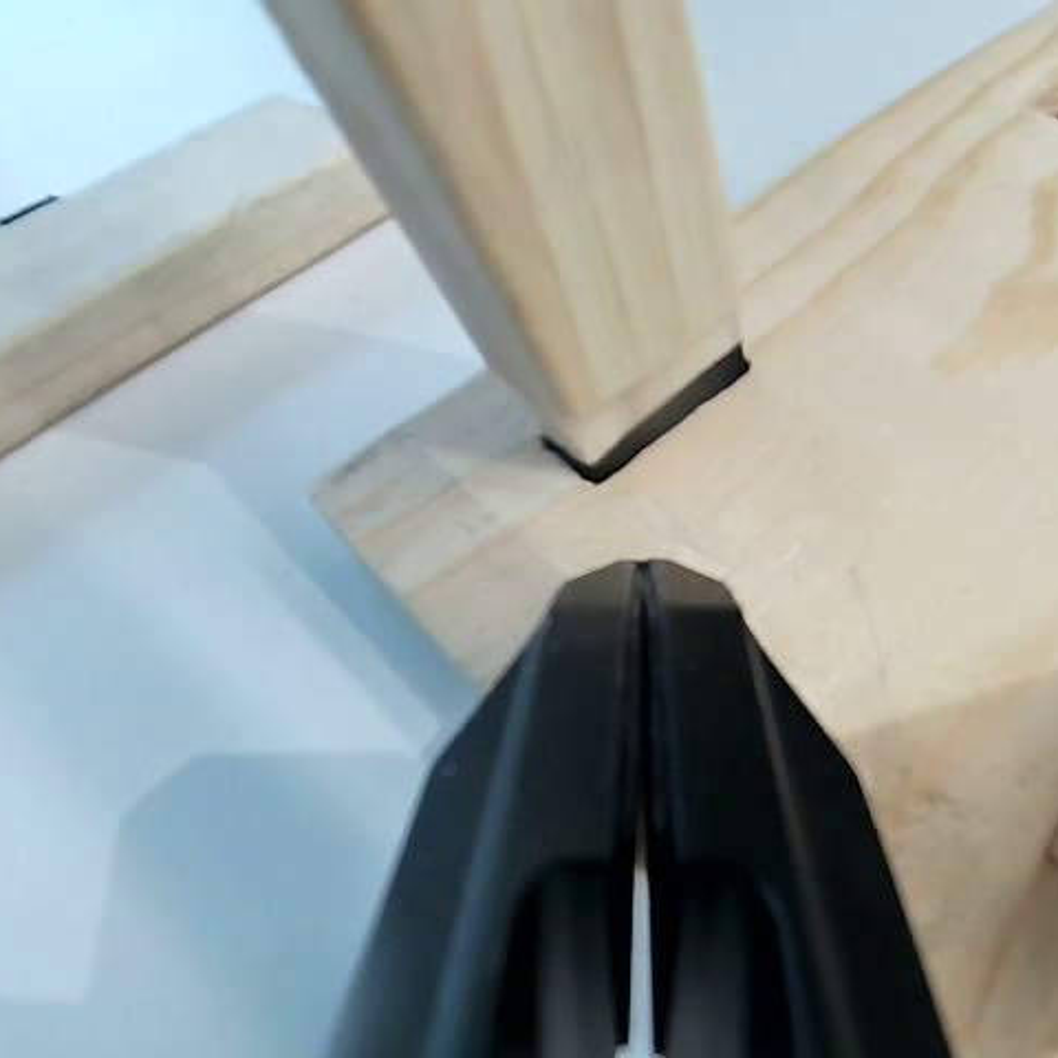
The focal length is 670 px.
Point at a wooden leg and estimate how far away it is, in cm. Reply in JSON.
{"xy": [532, 133], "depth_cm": 7.3}
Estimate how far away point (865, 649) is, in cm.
9.8
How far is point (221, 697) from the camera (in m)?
0.126
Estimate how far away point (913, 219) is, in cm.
13.8
